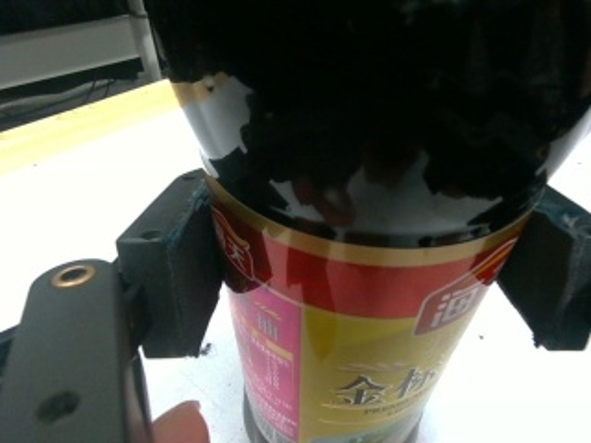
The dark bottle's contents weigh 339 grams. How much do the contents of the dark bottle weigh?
The contents of the dark bottle weigh 339 grams.
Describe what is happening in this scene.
A dark, glossy bottle with a colorful label stands upright between two black gripper jaws. It is on a bright white surface, with what looks like a fingertip near the bottom edge. A yellowish strip and some darker background are visible at the upper left.
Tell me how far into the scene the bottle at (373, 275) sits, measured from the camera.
6.0 cm.
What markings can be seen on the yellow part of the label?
The yellow part has large dark Chinese characters with smaller printed text beneath them.
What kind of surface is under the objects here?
A white tabletop-like surface
